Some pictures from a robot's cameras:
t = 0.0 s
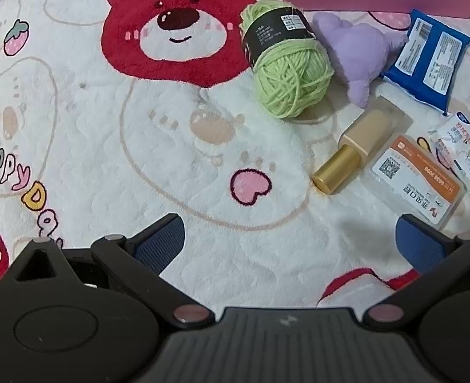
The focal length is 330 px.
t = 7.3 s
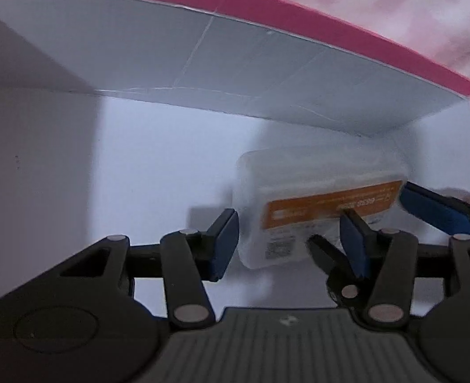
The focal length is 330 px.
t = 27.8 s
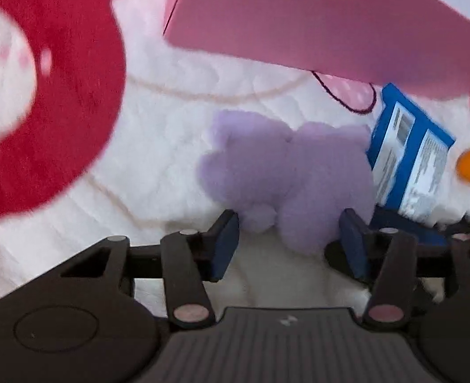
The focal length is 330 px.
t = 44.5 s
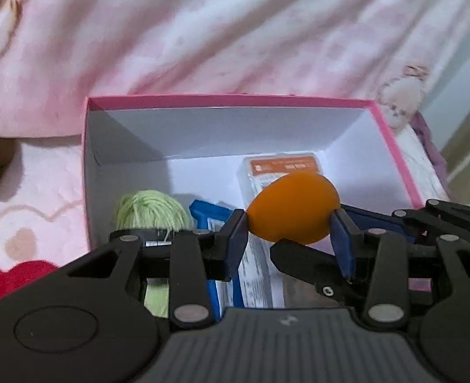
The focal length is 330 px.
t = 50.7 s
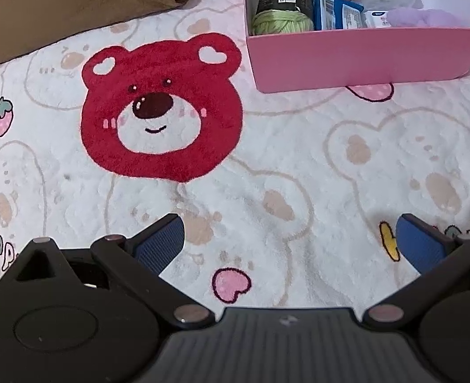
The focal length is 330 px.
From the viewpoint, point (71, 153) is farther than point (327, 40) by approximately 11.9 cm.
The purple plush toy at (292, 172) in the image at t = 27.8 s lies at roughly 15.9 cm from the camera.
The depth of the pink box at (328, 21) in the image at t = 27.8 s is 15.2 cm.
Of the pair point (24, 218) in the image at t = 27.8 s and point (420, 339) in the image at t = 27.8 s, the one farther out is point (24, 218) in the image at t = 27.8 s.
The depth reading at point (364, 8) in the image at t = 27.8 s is 13.7 cm.
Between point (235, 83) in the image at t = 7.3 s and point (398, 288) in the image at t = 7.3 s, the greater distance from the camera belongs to point (235, 83) in the image at t = 7.3 s.
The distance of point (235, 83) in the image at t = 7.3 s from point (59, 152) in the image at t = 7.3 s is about 10.1 cm.
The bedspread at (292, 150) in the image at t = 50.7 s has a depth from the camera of 35.5 cm.
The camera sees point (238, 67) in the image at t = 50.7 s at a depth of 39.9 cm.
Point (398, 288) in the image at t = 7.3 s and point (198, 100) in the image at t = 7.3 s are 13.9 cm apart.
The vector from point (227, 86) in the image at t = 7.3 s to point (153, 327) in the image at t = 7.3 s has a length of 12.1 cm.
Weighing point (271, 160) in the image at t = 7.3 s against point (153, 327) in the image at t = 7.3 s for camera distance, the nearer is point (153, 327) in the image at t = 7.3 s.
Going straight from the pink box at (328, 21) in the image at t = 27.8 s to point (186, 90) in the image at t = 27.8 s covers 8.7 cm.
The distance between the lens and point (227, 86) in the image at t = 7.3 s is 15.4 cm.
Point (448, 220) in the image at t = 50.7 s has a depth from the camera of 29.4 cm.
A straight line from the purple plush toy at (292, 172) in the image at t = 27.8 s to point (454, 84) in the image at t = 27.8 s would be 19.2 cm long.
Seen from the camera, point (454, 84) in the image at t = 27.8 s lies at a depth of 22.9 cm.
